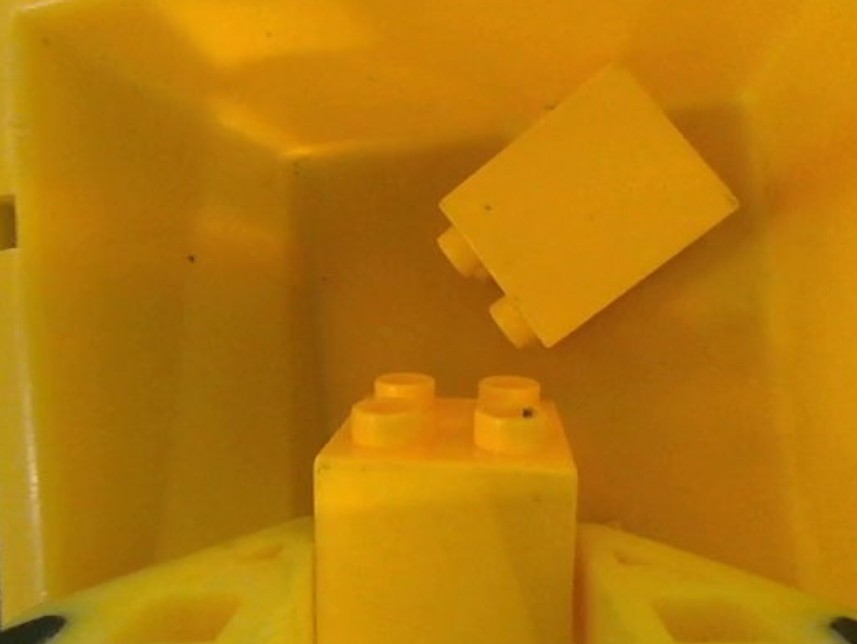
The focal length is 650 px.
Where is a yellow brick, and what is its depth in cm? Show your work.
Position in the image: (445, 538)
Edges: (315, 534), (578, 534)
Apparent span = 578 − 315 = 263 px
Physical span ≈ 3.1 cm
Distance from the camera = focal length × physical span / apparent span = 650 × 3.1 / 263 = 7.7 cm
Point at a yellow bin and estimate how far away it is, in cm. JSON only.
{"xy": [129, 232], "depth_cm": 9.9}
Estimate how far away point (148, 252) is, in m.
0.102
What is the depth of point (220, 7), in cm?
8.5
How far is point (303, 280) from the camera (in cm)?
14.9
